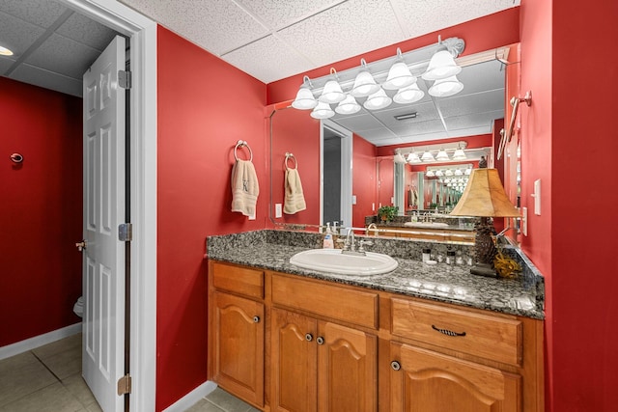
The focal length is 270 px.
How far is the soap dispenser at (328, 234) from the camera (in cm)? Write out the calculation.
Edge pixels: (328, 222), (328, 248)
Physical size ≈ 17.6 cm
Size in pixels = 248 - 222 = 26 px
Distance = focal length · physical size / size in pixels = 270 · 17.6 / 26 = 182.8 cm
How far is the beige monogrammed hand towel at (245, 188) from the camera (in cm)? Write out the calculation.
Edge pixels: (245, 160), (245, 215)
Physical size ≈ 38.4 cm
Size in pixels = 215 - 160 = 55 px
Distance = focal length · physical size / size in pixels = 270 · 38.4 / 55 = 188.5 cm
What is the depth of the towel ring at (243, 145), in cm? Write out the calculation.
Edge pixels: (238, 140), (238, 158)
Physical size ≈ 13.3 cm
Size in pixels = 158 - 140 = 18 px
Distance = focal length · physical size / size in pixels = 270 · 13.3 / 18 = 199.5 cm
